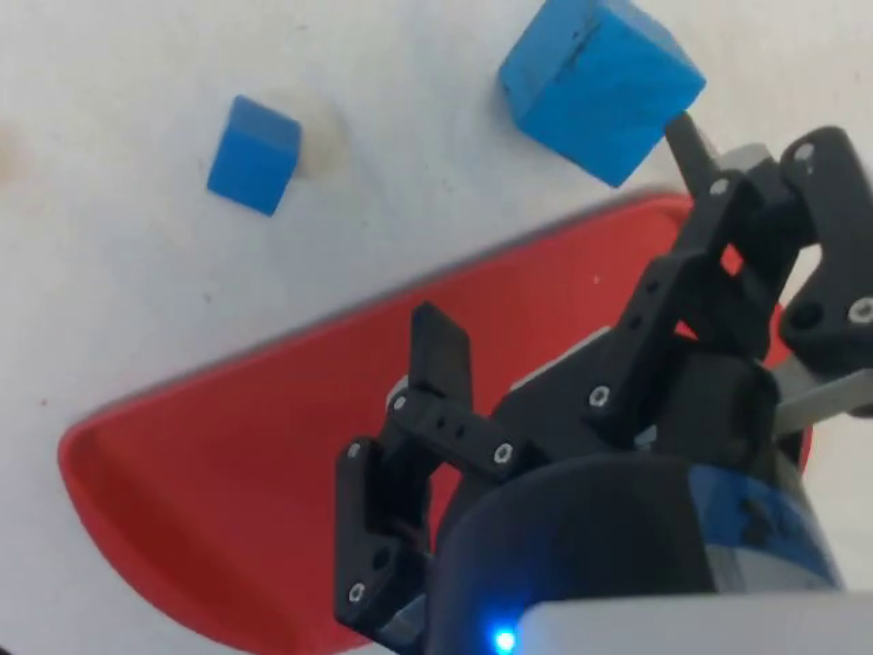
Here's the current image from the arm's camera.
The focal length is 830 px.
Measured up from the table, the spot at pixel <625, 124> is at 50 millimeters.
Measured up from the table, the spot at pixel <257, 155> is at 28 millimeters.
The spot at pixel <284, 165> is 27 millimeters above the table.
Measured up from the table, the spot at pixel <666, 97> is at 49 millimeters.
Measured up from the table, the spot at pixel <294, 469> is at 0 millimeters.
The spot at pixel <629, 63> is 50 millimeters above the table.
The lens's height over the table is 317 millimeters.
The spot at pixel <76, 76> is 0 millimeters above the table.
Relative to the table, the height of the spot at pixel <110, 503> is 19 millimeters.
